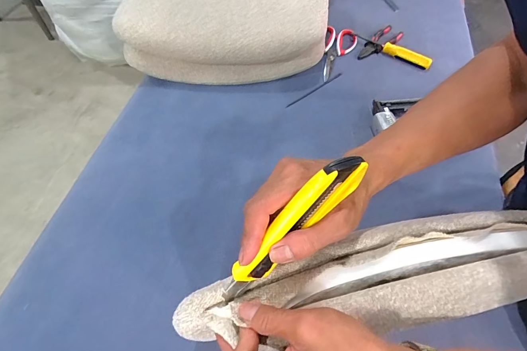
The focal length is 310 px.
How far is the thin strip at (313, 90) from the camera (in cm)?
67.0
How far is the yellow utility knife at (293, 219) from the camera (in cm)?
24.5
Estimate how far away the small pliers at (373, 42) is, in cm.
75.6
